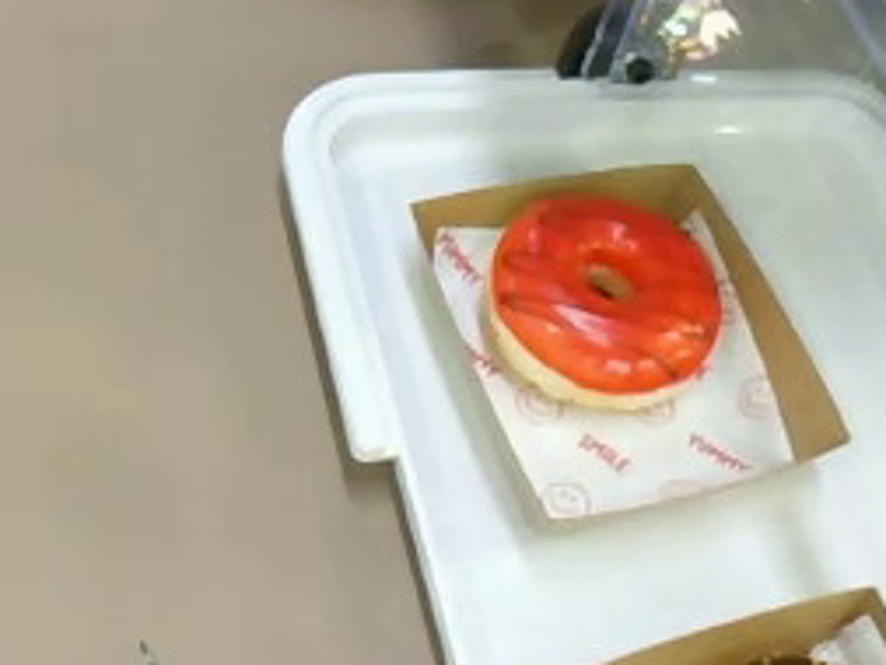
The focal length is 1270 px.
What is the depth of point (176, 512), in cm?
42.7
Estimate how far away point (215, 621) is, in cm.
40.8
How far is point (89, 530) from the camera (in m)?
0.42
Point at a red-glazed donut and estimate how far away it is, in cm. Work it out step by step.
Pixel: (604, 288)
Edge pixels: (493, 276), (717, 332)
Apparent size = sqrt((717 - 493)^2 + (332 - 276)^2) = 231 px
Physical size ≈ 8.7 cm
Depth = focal length * physical size / apparent size = 1270 * 8.7 / 231 = 47.8 cm
